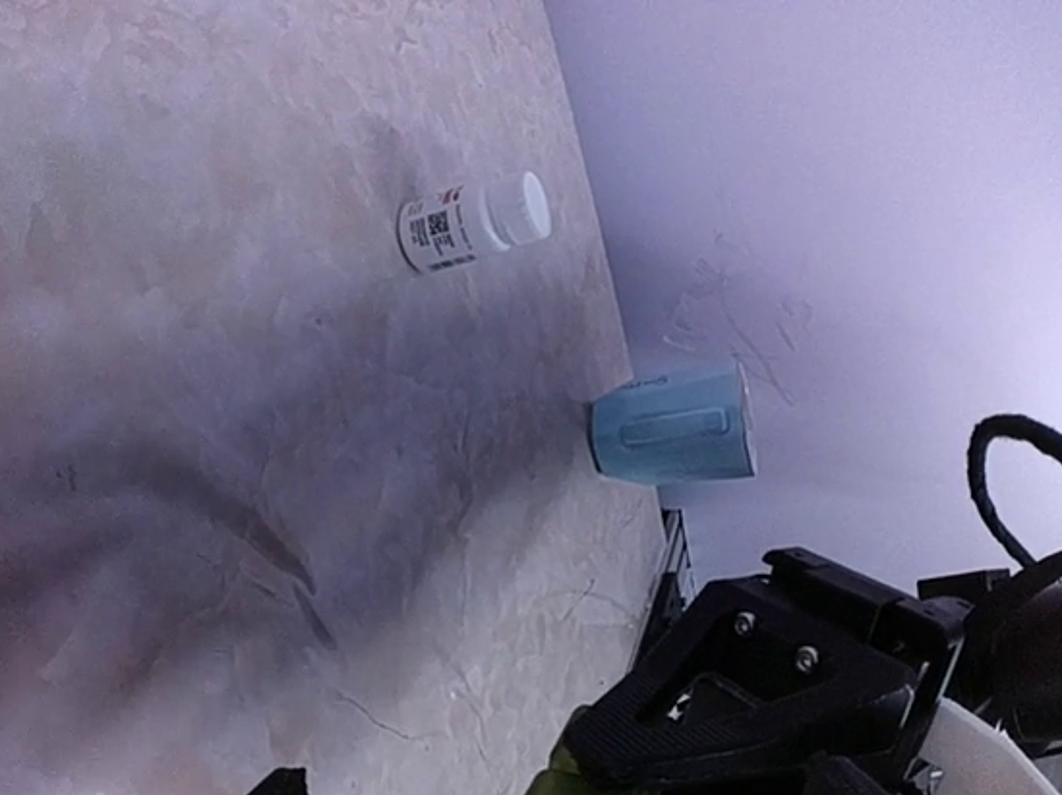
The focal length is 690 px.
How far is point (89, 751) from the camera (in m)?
0.118
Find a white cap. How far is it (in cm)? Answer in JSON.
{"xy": [517, 198], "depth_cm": 25.5}
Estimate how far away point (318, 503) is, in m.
0.209
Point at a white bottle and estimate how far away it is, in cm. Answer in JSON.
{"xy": [474, 221], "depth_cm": 26.1}
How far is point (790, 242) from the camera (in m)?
0.628
